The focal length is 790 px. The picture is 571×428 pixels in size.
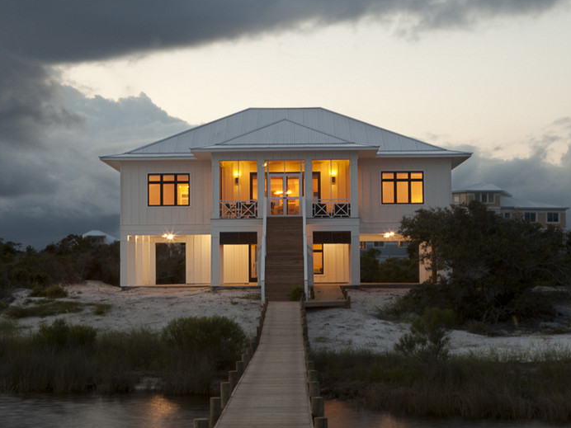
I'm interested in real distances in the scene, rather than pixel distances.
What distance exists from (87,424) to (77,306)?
1093 centimetres

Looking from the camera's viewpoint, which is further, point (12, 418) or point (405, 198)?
point (405, 198)

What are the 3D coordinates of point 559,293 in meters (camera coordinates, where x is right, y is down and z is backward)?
(9.46, 2.77, -27.44)

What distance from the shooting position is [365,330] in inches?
916

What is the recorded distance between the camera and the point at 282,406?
40.0 ft

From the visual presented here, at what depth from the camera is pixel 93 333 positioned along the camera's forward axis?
2165cm

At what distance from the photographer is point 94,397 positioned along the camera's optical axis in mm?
19159

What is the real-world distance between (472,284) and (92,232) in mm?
40400

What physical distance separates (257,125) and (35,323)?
14.2m

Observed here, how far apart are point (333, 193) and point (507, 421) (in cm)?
1706

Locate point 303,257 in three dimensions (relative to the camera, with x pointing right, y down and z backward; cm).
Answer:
(62, 153, -2749)

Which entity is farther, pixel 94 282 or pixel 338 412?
pixel 94 282

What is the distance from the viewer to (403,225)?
27.7 m

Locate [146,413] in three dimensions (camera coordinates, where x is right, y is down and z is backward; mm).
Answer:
(-3081, 4425, -17395)

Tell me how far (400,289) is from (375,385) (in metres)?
12.9

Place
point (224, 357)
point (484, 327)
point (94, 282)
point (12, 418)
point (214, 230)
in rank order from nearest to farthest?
point (12, 418), point (224, 357), point (484, 327), point (214, 230), point (94, 282)

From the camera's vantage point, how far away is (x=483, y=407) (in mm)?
16718

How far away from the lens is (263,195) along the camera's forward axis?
29848 mm

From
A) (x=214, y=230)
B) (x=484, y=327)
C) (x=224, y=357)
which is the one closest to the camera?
(x=224, y=357)

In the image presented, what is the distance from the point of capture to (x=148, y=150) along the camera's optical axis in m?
32.3

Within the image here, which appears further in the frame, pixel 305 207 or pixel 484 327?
pixel 305 207

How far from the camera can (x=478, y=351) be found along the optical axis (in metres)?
20.8

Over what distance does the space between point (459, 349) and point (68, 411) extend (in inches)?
411
